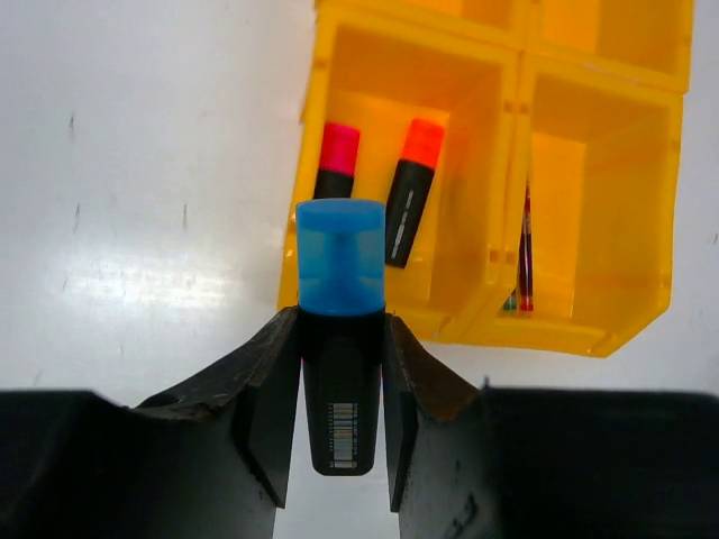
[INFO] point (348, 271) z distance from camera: 0.13 m
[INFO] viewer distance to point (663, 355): 0.36 m
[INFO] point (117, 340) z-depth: 0.27 m
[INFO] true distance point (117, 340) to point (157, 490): 0.26 m
